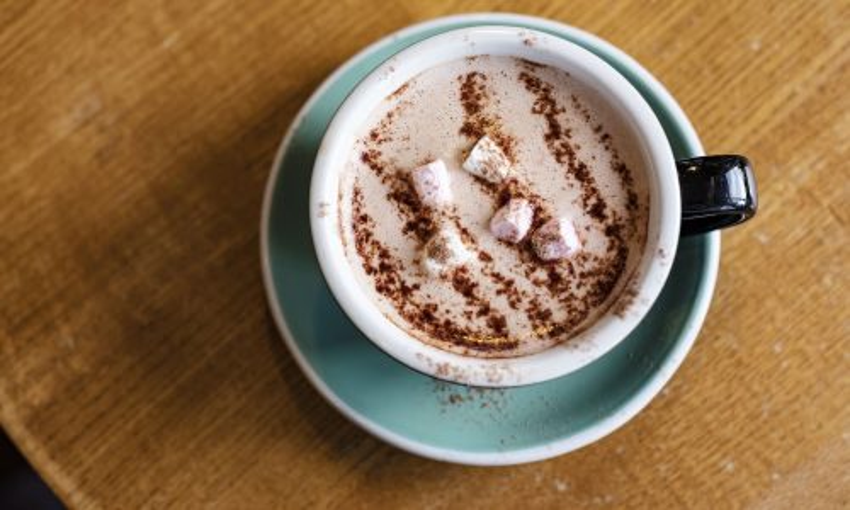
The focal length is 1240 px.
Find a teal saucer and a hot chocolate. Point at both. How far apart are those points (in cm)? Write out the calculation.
Teal saucer: pixel (444, 402), depth ≈ 42.2 cm
Hot chocolate: pixel (495, 206), depth ≈ 38.2 cm
Difference across the image ≈ 6.7 cm
Depth difference = 42.2 - 38.2 = 4.0 cm
Straight-line distance = √(difference across the image² + depth difference²) = √(6.7² + 4.0²) = 7.8 cm
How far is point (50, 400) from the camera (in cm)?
44.7
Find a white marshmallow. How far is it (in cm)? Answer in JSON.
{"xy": [444, 252], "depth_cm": 37.5}
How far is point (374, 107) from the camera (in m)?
0.39
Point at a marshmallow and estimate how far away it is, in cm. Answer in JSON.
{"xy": [556, 240], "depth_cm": 37.5}
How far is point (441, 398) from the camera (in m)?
0.42
